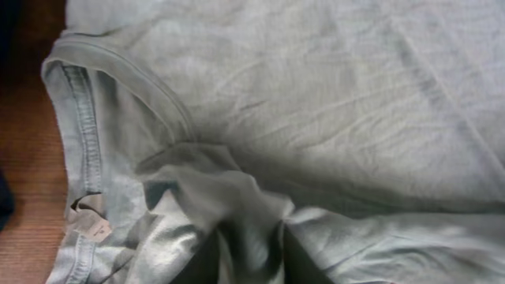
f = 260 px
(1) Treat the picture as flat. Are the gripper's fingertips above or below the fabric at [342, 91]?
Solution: below
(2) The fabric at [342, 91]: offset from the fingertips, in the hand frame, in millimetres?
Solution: right by 77, up by 16, forward by 145
